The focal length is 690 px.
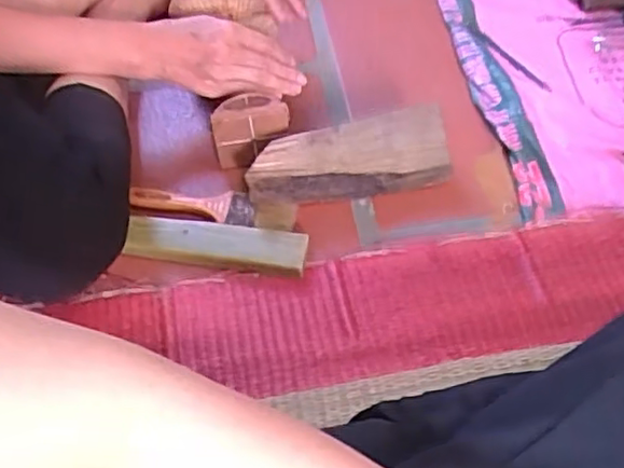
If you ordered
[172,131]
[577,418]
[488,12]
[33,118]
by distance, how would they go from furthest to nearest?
[488,12] → [172,131] → [33,118] → [577,418]

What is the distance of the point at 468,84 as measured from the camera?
2.432 ft

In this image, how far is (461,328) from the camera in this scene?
1.955 feet

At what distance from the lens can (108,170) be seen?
0.566 m

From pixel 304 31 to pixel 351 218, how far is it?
0.215 metres

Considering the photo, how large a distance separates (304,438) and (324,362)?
0.297 meters

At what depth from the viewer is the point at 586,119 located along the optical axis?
701 millimetres

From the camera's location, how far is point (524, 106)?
0.709 meters

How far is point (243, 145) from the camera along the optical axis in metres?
0.670

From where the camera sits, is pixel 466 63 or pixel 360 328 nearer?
pixel 360 328

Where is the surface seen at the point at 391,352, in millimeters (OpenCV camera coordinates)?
(67, 99, 577)

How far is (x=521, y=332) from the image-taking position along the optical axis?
58.9 cm

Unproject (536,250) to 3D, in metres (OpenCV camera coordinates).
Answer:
(0.205, 0.015, 0.622)

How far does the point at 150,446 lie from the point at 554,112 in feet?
1.932

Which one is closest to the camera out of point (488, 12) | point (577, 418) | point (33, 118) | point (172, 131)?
point (577, 418)

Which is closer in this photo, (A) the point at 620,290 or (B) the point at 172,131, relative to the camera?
(A) the point at 620,290

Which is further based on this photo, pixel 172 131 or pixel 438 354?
pixel 172 131

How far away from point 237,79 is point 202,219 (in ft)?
0.457

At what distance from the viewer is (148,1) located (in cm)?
77.5

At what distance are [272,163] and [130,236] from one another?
14.3 centimetres

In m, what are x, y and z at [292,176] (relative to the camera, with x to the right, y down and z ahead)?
(-0.017, -0.053, 0.631)

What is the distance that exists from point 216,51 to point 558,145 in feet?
1.143

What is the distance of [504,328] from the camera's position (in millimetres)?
593
